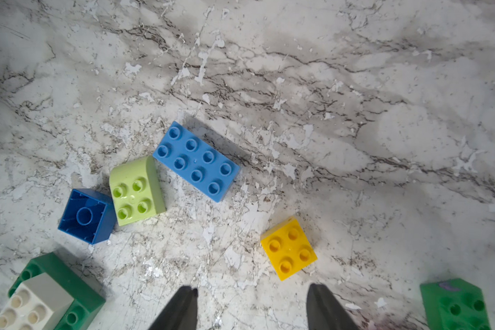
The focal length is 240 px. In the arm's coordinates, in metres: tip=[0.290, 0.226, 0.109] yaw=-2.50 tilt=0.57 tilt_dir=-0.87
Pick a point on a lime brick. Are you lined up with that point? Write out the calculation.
Lime brick: at (135, 183)
Spot straight below the gripper: (251, 245)
Offset right in the picture: about -0.091 m
Offset up in the picture: about 0.047 m
Picture right, in the arm's axes = (cos(yaw), sin(yaw)) = (cos(-2.50), sin(-2.50)) = (-0.801, -0.598)
Picture up, in the arm's axes = (-sin(yaw), cos(yaw)) = (0.598, -0.801)
Move = offset right * picture right + offset up * picture up = -0.091 * (-0.801, -0.598) + 0.047 * (0.598, -0.801) = (0.101, 0.017) m
New position = tip + move = (0.290, 0.226) + (0.101, 0.017) = (0.391, 0.243) m
Length of the move = sqrt(0.101^2 + 0.017^2) = 0.102 m
Lined up (within 0.02 m)? 0.102 >= 0.02, so no
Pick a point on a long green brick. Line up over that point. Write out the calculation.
Long green brick: at (86, 306)
Spot straight below the gripper: (251, 245)
Offset right in the picture: about -0.130 m
Offset up in the picture: about -0.044 m
Picture right, in the arm's axes = (cos(yaw), sin(yaw)) = (cos(-2.50), sin(-2.50)) = (-0.801, -0.598)
Picture up, in the arm's axes = (-sin(yaw), cos(yaw)) = (0.598, -0.801)
Move = offset right * picture right + offset up * picture up = -0.130 * (-0.801, -0.598) + (-0.044) * (0.598, -0.801) = (0.078, 0.113) m
New position = tip + move = (0.290, 0.226) + (0.078, 0.113) = (0.368, 0.339) m
Length of the move = sqrt(0.078^2 + 0.113^2) = 0.137 m
Already lined up (within 0.02 m)? 0.137 >= 0.02, so no
